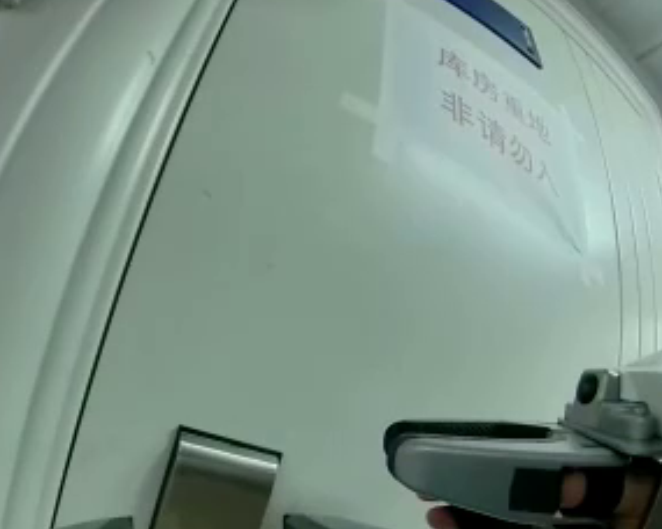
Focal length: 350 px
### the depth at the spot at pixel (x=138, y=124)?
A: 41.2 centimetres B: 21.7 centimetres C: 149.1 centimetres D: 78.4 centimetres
B

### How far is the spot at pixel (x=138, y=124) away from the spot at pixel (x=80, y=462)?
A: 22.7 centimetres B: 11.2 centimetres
A

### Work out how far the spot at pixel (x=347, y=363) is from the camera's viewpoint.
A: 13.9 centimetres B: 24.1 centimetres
B

